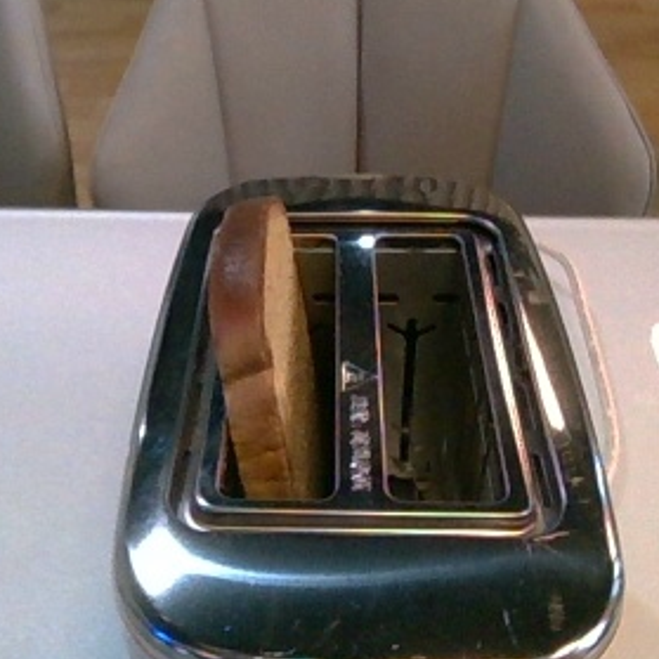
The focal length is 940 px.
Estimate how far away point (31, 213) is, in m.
0.815
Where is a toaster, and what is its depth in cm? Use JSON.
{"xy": [388, 624], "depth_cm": 25.7}
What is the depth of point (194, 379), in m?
0.342
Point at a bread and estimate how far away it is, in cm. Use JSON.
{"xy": [256, 315], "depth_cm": 30.9}
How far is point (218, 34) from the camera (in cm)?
88.5
